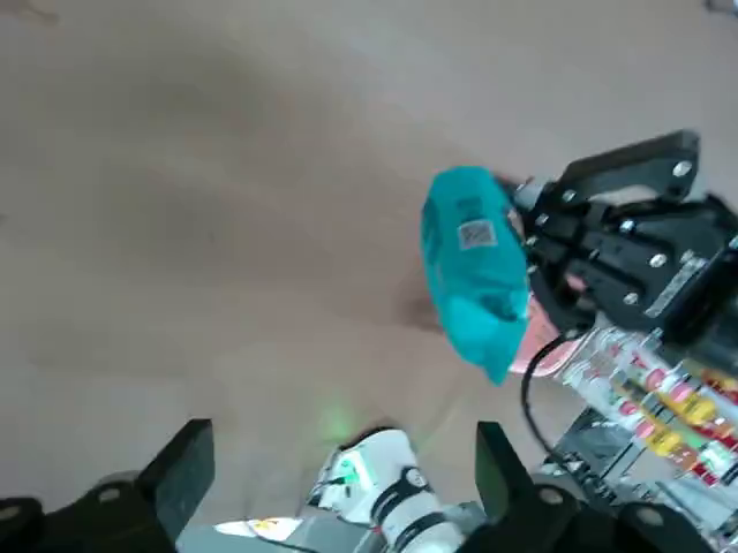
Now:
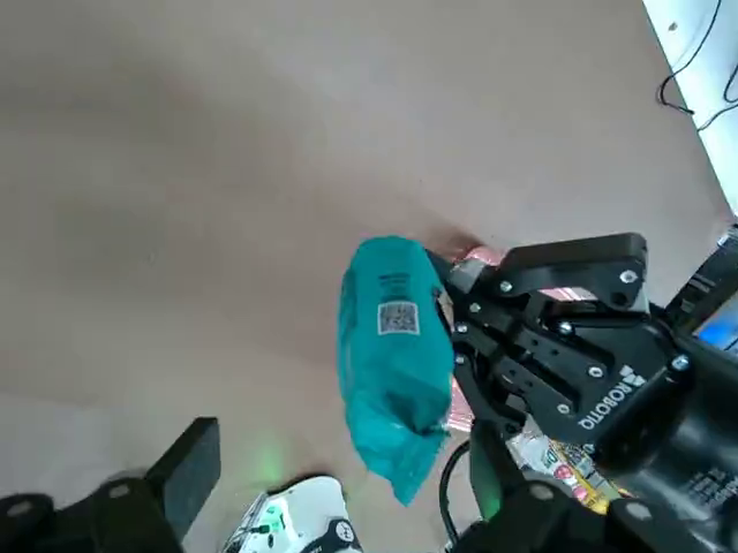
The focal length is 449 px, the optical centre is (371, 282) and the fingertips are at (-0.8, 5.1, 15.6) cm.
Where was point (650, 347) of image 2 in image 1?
[708, 232]
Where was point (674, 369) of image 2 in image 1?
[730, 249]
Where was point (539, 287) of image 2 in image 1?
[598, 193]
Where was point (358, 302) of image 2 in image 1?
[440, 225]
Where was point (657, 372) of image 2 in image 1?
[716, 254]
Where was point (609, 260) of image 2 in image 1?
[663, 158]
